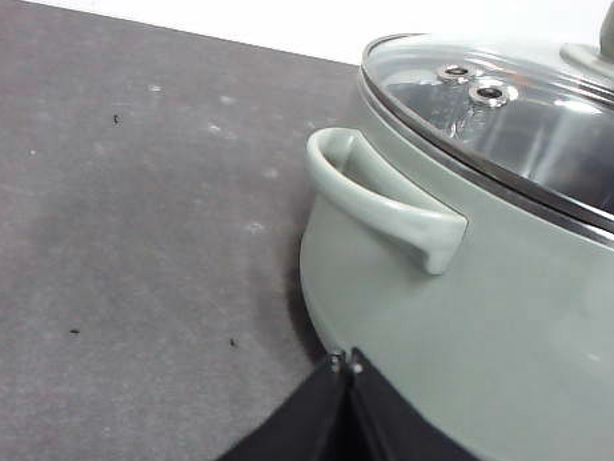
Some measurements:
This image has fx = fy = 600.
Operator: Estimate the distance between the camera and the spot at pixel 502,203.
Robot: Estimated at 0.195 meters.
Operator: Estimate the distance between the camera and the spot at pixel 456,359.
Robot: Estimated at 0.224 meters.
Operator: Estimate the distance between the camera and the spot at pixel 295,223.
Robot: Estimated at 0.418 meters.
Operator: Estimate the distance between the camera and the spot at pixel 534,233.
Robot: Estimated at 0.192 meters.
